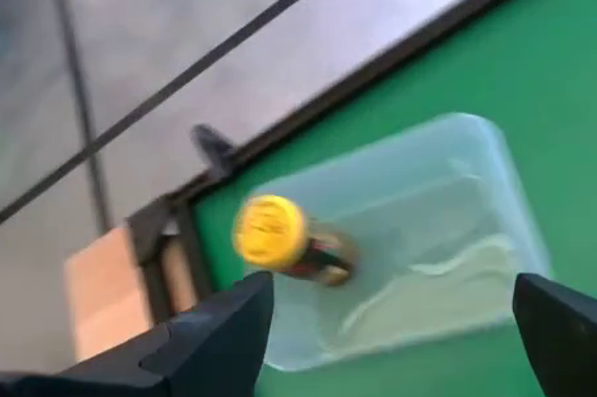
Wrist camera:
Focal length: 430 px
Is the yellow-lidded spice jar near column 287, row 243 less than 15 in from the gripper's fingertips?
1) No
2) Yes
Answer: 2
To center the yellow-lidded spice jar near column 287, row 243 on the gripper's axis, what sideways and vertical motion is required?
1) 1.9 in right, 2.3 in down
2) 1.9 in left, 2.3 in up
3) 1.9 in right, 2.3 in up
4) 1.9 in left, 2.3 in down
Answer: 4
